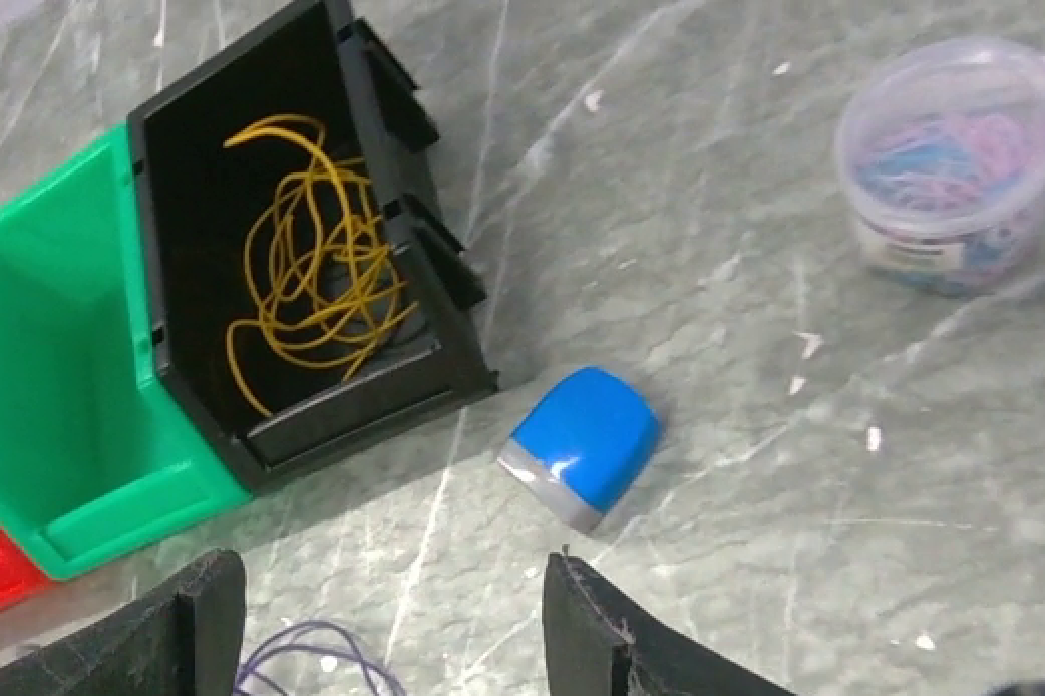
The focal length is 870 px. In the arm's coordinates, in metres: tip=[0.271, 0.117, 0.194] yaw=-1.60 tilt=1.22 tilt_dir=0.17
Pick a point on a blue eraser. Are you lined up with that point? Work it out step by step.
Blue eraser: pixel (576, 452)
Spot straight below the gripper: (664, 662)
Offset right in the image ≈ -0.020 m
Offset up in the image ≈ 0.074 m
Image right, in the arm's axes = (cos(yaw), sin(yaw)) = (cos(-1.60), sin(-1.60)) = (-0.029, -1.000)
Image up, in the arm's axes = (-sin(yaw), cos(yaw)) = (1.000, -0.029)
Move = offset right · image right + offset up · image up = -0.020 · (-0.029, -1.000) + 0.074 · (1.000, -0.029) = (0.075, 0.018) m
New position = tip + move = (0.271, 0.117) + (0.075, 0.018) = (0.346, 0.135) m
Length of the move = √(0.075² + 0.018²) = 0.077 m
Lined up (within 0.02 m)? 0.077 ≥ 0.02, so no
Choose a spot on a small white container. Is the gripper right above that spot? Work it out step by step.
Small white container: pixel (955, 121)
Spot straight below the gripper: (664, 662)
Offset right in the image ≈ 0.112 m
Offset up in the image ≈ 0.149 m
Image right, in the arm's axes = (cos(yaw), sin(yaw)) = (cos(-1.60), sin(-1.60)) = (-0.029, -1.000)
Image up, in the arm's axes = (-sin(yaw), cos(yaw)) = (1.000, -0.029)
Move = offset right · image right + offset up · image up = 0.112 · (-0.029, -1.000) + 0.149 · (1.000, -0.029) = (0.146, -0.116) m
New position = tip + move = (0.271, 0.117) + (0.146, -0.116) = (0.417, 0.001) m
Length of the move = √(0.146² + (-0.116)²) = 0.186 m
Lined up (within 0.02 m)? 0.186 ≥ 0.02, so no
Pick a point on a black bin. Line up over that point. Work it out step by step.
Black bin: pixel (311, 67)
Spot straight below the gripper: (664, 662)
Offset right in the image ≈ -0.121 m
Offset up in the image ≈ 0.259 m
Image right, in the arm's axes = (cos(yaw), sin(yaw)) = (cos(-1.60), sin(-1.60)) = (-0.029, -1.000)
Image up, in the arm's axes = (-sin(yaw), cos(yaw)) = (1.000, -0.029)
Move = offset right · image right + offset up · image up = -0.121 · (-0.029, -1.000) + 0.259 · (1.000, -0.029) = (0.263, 0.113) m
New position = tip + move = (0.271, 0.117) + (0.263, 0.113) = (0.534, 0.230) m
Length of the move = √(0.263² + 0.113²) = 0.286 m
Lined up to begin with (within 0.02 m)? 0.286 ≥ 0.02, so no
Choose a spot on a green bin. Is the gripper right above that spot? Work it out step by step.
Green bin: pixel (93, 472)
Spot straight below the gripper: (664, 662)
Offset right in the image ≈ -0.284 m
Offset up in the image ≈ 0.106 m
Image right, in the arm's axes = (cos(yaw), sin(yaw)) = (cos(-1.60), sin(-1.60)) = (-0.029, -1.000)
Image up, in the arm's axes = (-sin(yaw), cos(yaw)) = (1.000, -0.029)
Move = offset right · image right + offset up · image up = -0.284 · (-0.029, -1.000) + 0.106 · (1.000, -0.029) = (0.114, 0.281) m
New position = tip + move = (0.271, 0.117) + (0.114, 0.281) = (0.385, 0.398) m
Length of the move = √(0.114² + 0.281²) = 0.303 m
Lined up (within 0.02 m)? 0.303 ≥ 0.02, so no
